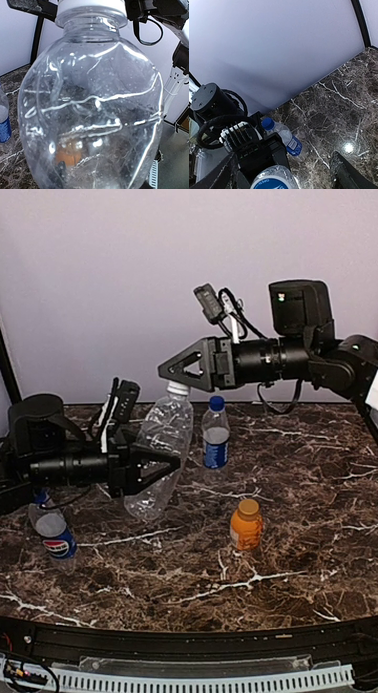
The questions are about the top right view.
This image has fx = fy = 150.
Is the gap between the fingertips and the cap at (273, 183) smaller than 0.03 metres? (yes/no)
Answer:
yes
